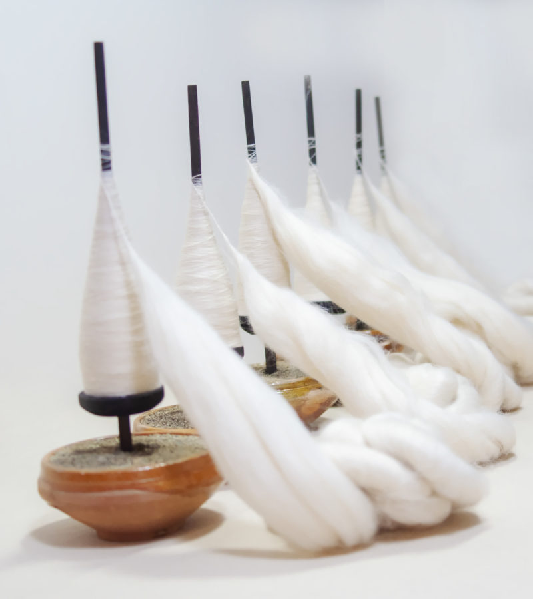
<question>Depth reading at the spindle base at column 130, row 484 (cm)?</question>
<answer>It's about 74.3cm away.</answer>
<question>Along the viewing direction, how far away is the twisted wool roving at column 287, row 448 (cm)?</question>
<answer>The depth is 71.2cm.</answer>
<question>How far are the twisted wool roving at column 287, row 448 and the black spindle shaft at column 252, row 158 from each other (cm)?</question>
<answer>Approximately 38.9cm.</answer>
